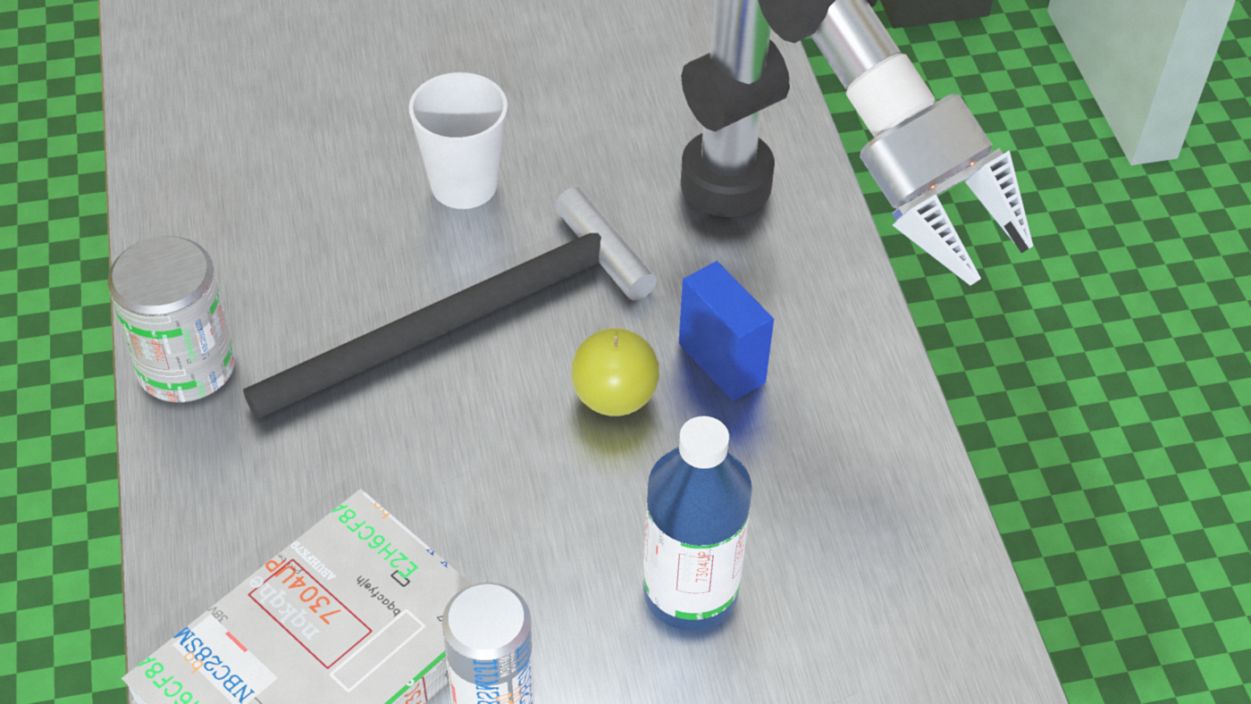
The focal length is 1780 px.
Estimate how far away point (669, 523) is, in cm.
111.8
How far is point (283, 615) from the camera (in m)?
1.176
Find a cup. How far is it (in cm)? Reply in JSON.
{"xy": [460, 115], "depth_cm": 145.0}
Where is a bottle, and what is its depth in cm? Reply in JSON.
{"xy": [696, 529], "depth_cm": 111.3}
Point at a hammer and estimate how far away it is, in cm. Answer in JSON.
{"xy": [466, 305], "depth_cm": 135.8}
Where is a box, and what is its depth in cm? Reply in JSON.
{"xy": [725, 331], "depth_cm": 128.8}
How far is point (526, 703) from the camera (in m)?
1.118
